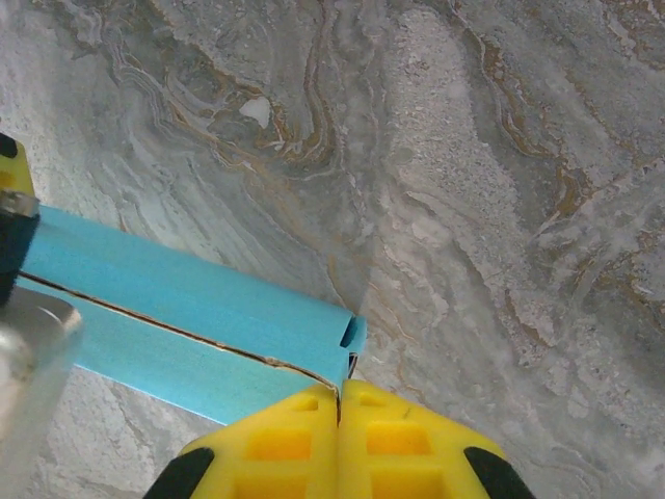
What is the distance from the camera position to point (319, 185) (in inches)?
9.85

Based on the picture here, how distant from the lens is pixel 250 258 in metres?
0.245

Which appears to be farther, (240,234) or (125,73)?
(125,73)

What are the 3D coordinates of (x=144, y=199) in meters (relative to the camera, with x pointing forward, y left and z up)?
(0.255, 0.119, 0.032)

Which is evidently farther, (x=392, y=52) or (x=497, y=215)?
(x=392, y=52)

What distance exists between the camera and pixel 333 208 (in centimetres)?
24.8

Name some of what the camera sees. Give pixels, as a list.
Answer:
- paper box (198, 301)

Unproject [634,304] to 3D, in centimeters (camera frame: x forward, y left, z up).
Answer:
(22.9, -17.2, -3.1)

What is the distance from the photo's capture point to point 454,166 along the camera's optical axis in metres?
0.248

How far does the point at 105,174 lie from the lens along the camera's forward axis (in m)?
0.259

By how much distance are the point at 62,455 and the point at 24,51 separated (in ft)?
0.870

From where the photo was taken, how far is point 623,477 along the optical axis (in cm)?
21.6

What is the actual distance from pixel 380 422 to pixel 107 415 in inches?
8.85

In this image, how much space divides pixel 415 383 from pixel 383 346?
1.04 inches

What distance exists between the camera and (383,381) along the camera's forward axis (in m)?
0.230

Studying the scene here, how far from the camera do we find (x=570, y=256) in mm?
235

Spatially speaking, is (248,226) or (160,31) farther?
(160,31)

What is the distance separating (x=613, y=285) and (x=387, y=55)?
196mm
